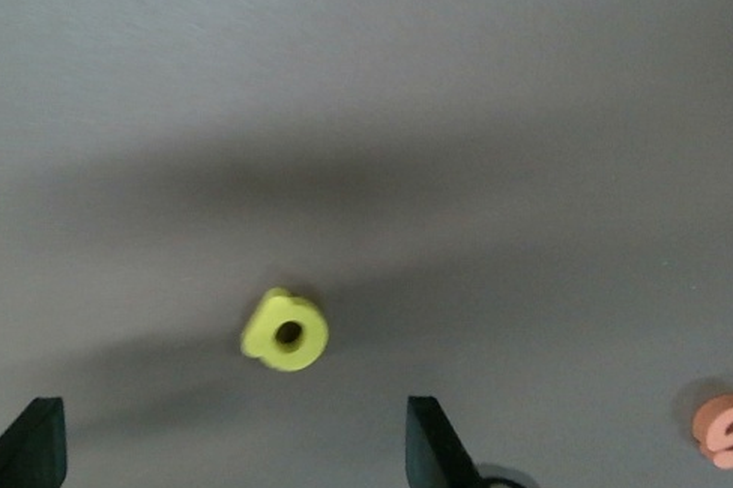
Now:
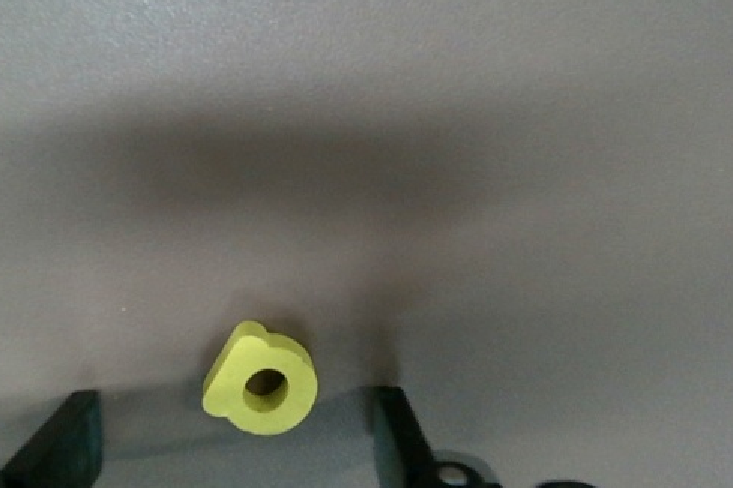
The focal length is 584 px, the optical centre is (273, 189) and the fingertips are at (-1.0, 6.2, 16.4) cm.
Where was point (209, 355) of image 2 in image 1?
[247, 311]
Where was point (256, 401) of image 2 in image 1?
[282, 345]
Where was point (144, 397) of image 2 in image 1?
[198, 343]
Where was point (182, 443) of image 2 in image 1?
[226, 379]
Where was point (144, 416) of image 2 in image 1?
[198, 357]
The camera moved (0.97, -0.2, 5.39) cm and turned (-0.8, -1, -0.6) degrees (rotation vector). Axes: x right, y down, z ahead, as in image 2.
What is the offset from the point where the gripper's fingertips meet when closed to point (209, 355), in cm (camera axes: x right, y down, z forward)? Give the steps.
Match in image 1: (247, 311)
Lens distortion: small
With the camera's turn undone = (247, 311) rotated by (0.8, 1, 0.6) degrees = (256, 302)
Shift in y = 302 - 355 = -53 px
Pixels from centre = 302 - 189 = 113 px
Depth = (focal length · move down - pixels from centre · move ahead) / shift = (584 · (-0.2) - 113 · 5.39) / (-53) = (-116.8 - 609.07) / (-53) = -725.87 / (-53) = 13.7 cm
Right of the camera = (x - centre x) · depth / focal length = (209 - 273) · 13.7 / 584 = -1.5 cm
Down from the camera = (y - centre y) · depth / focal length = (355 - 189) · 13.7 / 584 = 3.9 cm
Offset = (right, down, depth) - fingertips = (-1.5, 3.9, 13.7) - (-1.0, 6.2, 16.4) = (-0.5, -2.3, -2.7) cm
Between the fingers? no
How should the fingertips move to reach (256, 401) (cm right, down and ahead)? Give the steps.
Match in image 1: (282, 345)
Lens distortion: small
With the camera's turn undone = (282, 345) rotated by (0.8, 1, 0.6) degrees = (291, 336)
Shift in y = 336 - 401 = -65 px
Pixels from centre = 336 - 189 = 147 px
Depth = (focal length · move down - pixels from centre · move ahead) / shift = (584 · (-0.2) - 147 · 5.39) / (-65) = (-116.8 - 792.33) / (-65) = -909.13 / (-65) = 14.0 cm
Right of the camera = (x - centre x) · depth / focal length = (256 - 273) · 14.0 / 584 = -0.4 cm
Down from the camera = (y - centre y) · depth / focal length = (401 - 189) · 14.0 / 584 = 5.1 cm
Offset = (right, down, depth) - fingertips = (-0.4, 5.1, 14.0) - (-1.0, 6.2, 16.4) = (0.6, -1.1, -2.4) cm
Between the fingers? maybe
